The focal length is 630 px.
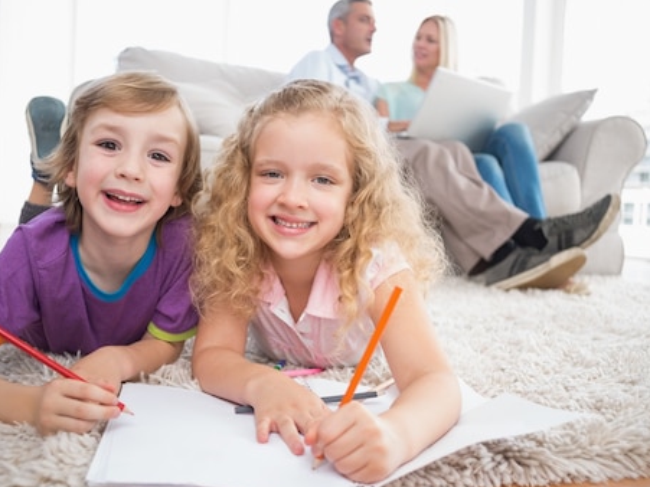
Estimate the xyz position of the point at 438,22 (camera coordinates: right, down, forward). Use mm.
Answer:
(494, -965, 2780)

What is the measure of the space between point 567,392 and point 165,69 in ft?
6.39

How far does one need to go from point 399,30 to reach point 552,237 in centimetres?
454

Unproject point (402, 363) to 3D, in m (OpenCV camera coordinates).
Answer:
(0.09, 0.14, 0.72)

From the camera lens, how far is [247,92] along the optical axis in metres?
2.48

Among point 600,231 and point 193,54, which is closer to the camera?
point 600,231

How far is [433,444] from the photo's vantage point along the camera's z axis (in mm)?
606

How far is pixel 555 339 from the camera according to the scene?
3.94 ft

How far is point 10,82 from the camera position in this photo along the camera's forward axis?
4098 mm

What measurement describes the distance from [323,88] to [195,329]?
1.29 feet

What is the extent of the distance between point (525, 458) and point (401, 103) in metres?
2.39

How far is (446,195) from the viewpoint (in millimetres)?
1941

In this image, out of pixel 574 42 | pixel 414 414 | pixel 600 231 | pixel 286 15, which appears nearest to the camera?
pixel 414 414

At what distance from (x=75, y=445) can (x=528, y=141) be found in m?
1.84

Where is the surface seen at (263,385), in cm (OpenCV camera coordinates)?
(-7, 15, 67)

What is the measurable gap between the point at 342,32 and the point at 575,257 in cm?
131

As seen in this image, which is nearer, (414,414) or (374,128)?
(414,414)

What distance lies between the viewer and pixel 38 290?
0.83 meters

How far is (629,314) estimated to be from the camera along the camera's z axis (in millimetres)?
1472

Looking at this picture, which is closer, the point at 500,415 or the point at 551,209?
the point at 500,415

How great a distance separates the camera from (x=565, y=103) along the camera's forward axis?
2428 mm

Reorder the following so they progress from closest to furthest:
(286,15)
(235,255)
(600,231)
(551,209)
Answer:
(235,255) → (600,231) → (551,209) → (286,15)

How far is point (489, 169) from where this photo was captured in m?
2.01
